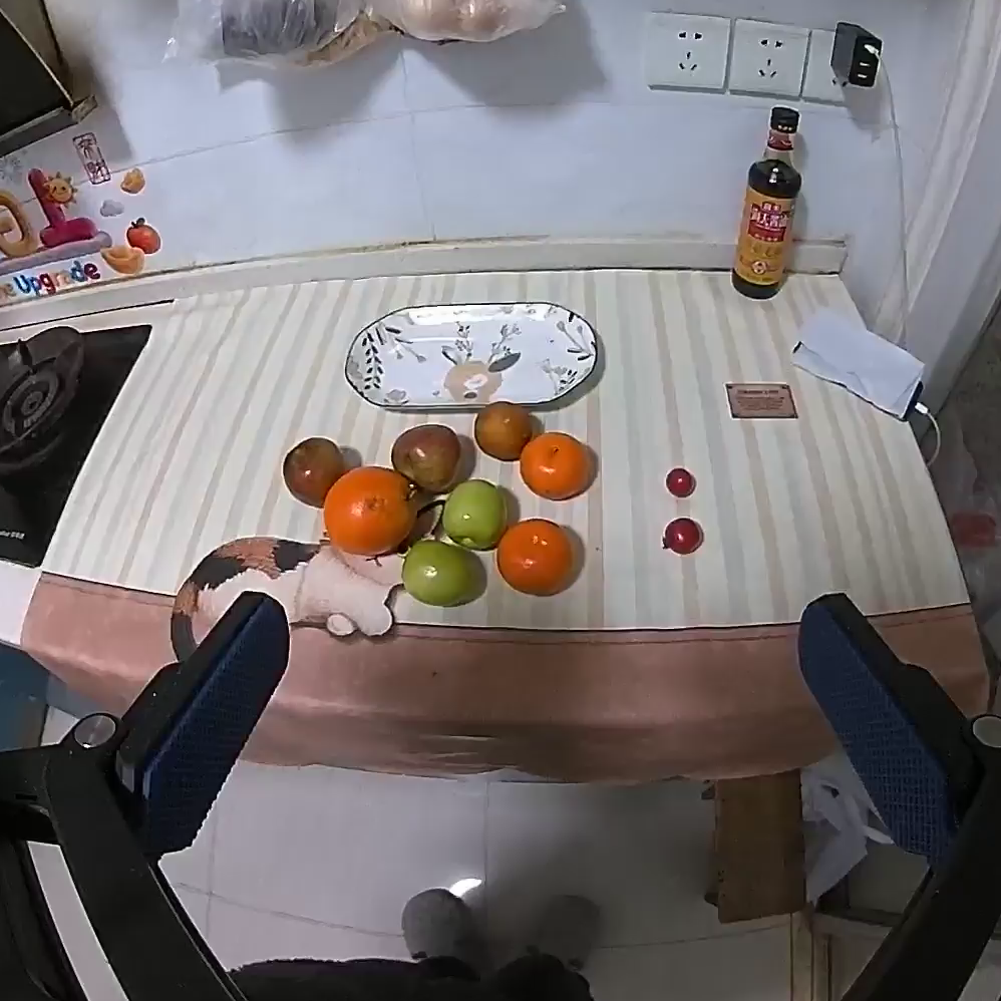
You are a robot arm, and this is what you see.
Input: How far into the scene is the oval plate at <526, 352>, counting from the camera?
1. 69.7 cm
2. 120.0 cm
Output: 1
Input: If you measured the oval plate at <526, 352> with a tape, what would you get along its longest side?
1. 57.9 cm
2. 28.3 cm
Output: 2
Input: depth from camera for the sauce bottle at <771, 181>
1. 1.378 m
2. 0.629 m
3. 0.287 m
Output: 2
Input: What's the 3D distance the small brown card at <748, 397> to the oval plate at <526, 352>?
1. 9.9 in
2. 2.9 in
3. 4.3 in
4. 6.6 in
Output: 1
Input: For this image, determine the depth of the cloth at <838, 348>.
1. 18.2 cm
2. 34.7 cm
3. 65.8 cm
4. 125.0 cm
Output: 3
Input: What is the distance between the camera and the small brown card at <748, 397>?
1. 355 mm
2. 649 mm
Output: 2
